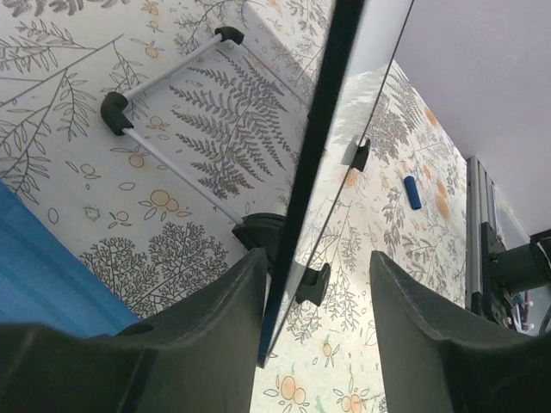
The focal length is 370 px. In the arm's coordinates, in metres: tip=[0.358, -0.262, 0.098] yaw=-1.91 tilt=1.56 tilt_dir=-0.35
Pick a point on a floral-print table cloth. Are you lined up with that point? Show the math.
Floral-print table cloth: at (53, 52)
Where the gripper would land if lowered vertically: (209, 318)
Gap right in the image: about -0.123 m
Gap up in the image: about 0.109 m
Image right, in the arm's axes = (cos(yaw), sin(yaw)) = (cos(-1.91), sin(-1.91)) = (-0.333, -0.943)
Image up, in the arm's axes = (-sin(yaw), cos(yaw)) = (0.943, -0.333)
Move = gap right * image right + gap up * image up = -0.123 * (-0.333, -0.943) + 0.109 * (0.943, -0.333) = (0.144, 0.080) m
Target = tip + move = (0.358, -0.262) + (0.144, 0.080) = (0.502, -0.182) m
Length of the move = sqrt(0.144^2 + 0.080^2) = 0.165 m
Lined up (within 0.02 m)? 0.165 >= 0.02, so no
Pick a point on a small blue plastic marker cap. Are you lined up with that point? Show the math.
Small blue plastic marker cap: at (411, 188)
Where the gripper would land if lowered vertically: (209, 318)
Gap right in the image: about 0.219 m
Gap up in the image: about 0.228 m
Image right, in the arm's axes = (cos(yaw), sin(yaw)) = (cos(-1.91), sin(-1.91)) = (-0.333, -0.943)
Image up, in the arm's axes = (-sin(yaw), cos(yaw)) = (0.943, -0.333)
Move = gap right * image right + gap up * image up = 0.219 * (-0.333, -0.943) + 0.228 * (0.943, -0.333) = (0.142, -0.282) m
Target = tip + move = (0.358, -0.262) + (0.142, -0.282) = (0.500, -0.544) m
Length of the move = sqrt(0.142^2 + (-0.282)^2) = 0.316 m
Lined up (within 0.02 m)? 0.316 >= 0.02, so no
